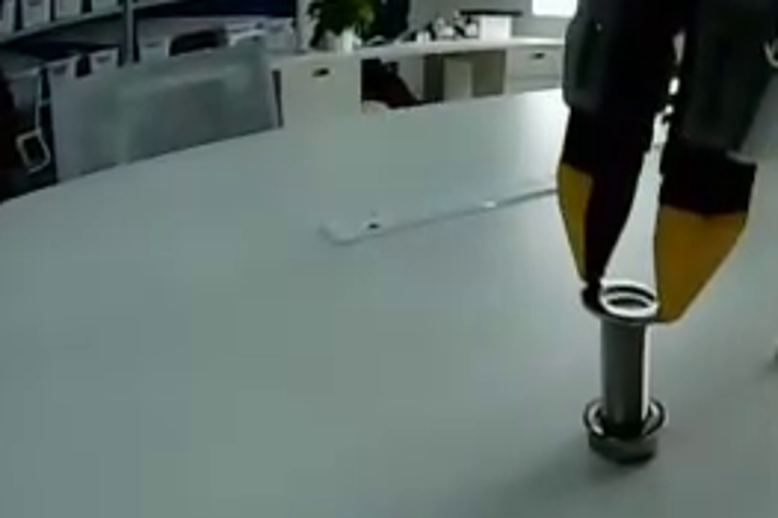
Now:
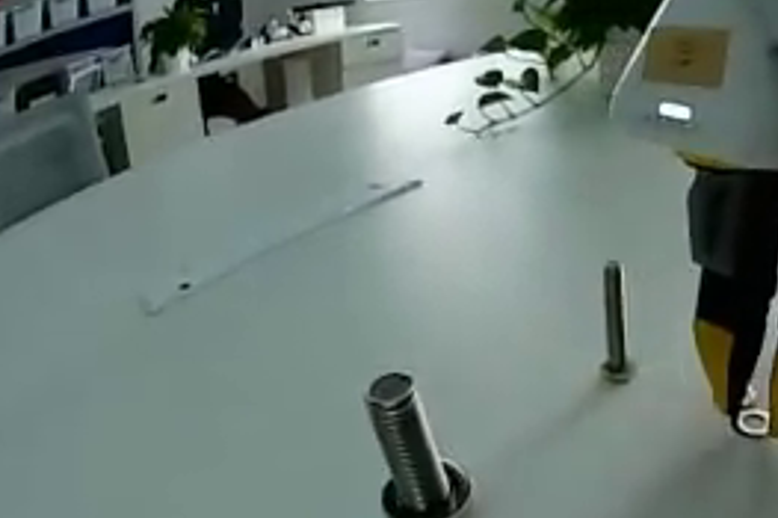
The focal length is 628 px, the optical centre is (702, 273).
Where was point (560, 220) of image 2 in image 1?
hidden
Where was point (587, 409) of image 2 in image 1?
[764, 376]
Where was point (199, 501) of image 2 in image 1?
[386, 395]
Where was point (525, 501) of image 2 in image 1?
[705, 437]
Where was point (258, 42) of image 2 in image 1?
[424, 37]
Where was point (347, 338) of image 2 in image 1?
[540, 291]
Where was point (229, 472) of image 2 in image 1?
[419, 376]
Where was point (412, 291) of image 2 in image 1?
hidden
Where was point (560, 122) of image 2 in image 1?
hidden
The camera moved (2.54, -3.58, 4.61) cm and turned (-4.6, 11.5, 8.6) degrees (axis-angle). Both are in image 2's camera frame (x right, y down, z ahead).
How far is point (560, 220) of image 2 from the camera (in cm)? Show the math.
Same point in image 1: hidden, so can't triangulate
Depth by eye: about 48.3 cm
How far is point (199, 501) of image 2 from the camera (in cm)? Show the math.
Same point in image 1: (386, 395)
Lens distortion: too large to triangulate
Depth by eye: about 19.6 cm
